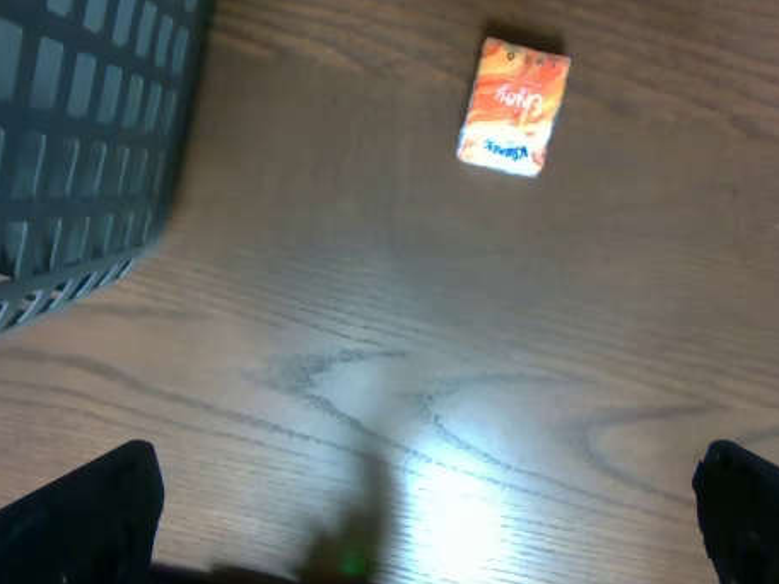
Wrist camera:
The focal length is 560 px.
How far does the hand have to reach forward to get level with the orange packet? It's 280 mm.
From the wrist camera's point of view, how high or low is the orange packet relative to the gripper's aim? The orange packet is 29 mm up.
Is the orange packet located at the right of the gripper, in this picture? Yep
